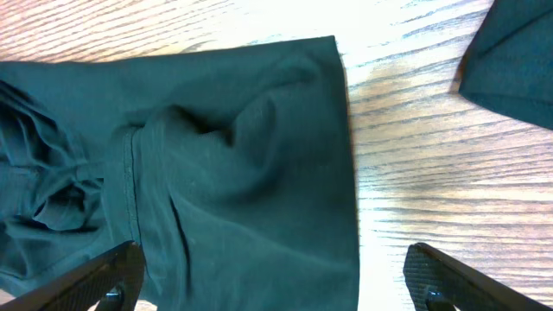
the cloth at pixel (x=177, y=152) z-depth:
7.3 in
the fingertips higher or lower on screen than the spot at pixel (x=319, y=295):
higher
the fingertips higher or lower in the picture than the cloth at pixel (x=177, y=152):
lower
